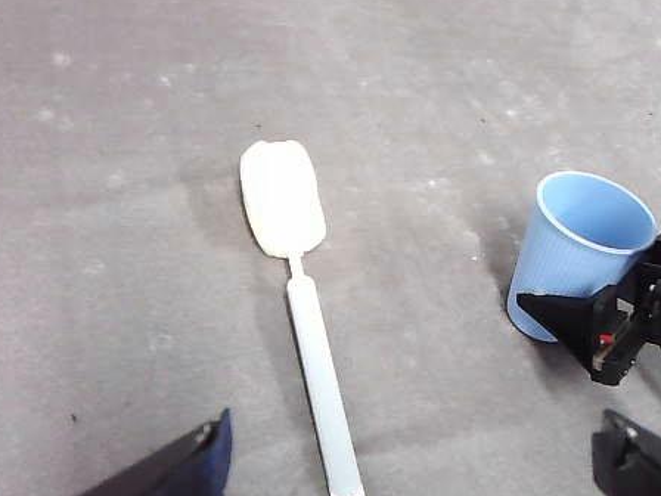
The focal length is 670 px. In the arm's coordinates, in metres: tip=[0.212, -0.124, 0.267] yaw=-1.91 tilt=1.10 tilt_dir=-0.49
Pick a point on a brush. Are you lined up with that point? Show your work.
Brush: at (310, 357)
Going straight down, the gripper lands: below the picture
Error right in the picture ~ -0.004 m
Error up in the picture ~ 0.182 m
Picture right, in the arm's axes = (cos(yaw), sin(yaw)) = (cos(-1.91), sin(-1.91)) = (-0.333, -0.943)
Picture up, in the arm's axes = (-sin(yaw), cos(yaw)) = (0.943, -0.333)
Move = error right * picture right + error up * picture up = -0.004 * (-0.333, -0.943) + 0.182 * (0.943, -0.333) = (0.173, -0.057) m
New position = tip + move = (0.212, -0.124) + (0.173, -0.057) = (0.385, -0.181) m
Length of the move = sqrt(0.173**2 + (-0.057)**2) = 0.182 m
Lined up (within 0.02 m)? 0.182 >= 0.02, so no
